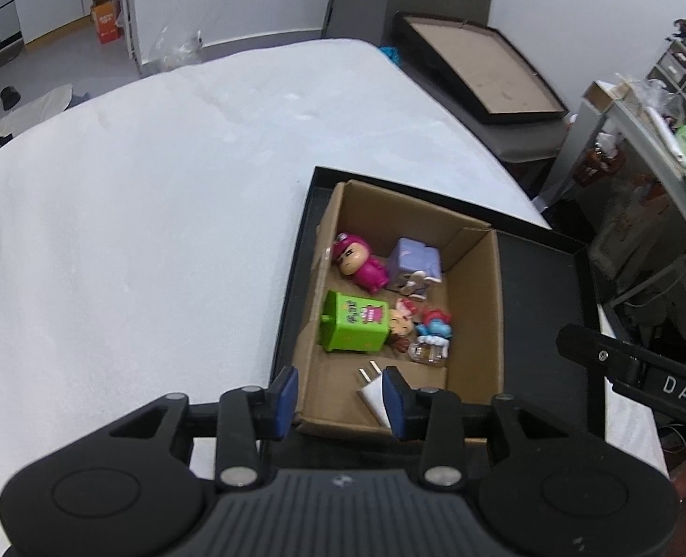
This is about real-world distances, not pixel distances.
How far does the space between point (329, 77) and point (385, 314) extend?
433 millimetres

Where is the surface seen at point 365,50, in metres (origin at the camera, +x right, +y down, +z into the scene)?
(0.044, -0.446, 0.575)

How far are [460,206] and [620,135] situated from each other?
0.595 m

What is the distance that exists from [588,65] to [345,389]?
3.007 feet

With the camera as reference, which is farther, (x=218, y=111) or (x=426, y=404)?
(x=218, y=111)

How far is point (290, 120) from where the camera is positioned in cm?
44.6

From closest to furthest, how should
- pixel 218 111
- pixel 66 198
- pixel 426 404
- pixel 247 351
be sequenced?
pixel 426 404 → pixel 247 351 → pixel 66 198 → pixel 218 111

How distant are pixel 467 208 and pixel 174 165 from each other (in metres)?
0.356

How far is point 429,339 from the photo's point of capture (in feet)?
0.995

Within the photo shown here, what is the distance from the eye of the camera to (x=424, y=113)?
508 mm

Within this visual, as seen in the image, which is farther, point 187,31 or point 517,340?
point 187,31

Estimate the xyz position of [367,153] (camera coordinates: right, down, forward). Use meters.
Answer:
(0.033, -0.165, 0.440)

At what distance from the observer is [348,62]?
1.787ft

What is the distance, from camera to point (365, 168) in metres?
0.425

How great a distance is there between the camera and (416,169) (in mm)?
442

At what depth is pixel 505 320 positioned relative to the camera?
363 mm

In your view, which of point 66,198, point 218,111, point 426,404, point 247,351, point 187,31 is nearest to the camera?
point 426,404

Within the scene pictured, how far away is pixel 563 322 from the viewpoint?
379 mm

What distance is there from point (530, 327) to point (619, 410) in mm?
198

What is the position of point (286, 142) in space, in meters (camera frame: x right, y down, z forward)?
(-0.073, -0.177, 0.423)

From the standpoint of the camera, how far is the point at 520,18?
0.658 meters

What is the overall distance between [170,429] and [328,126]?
0.454 metres
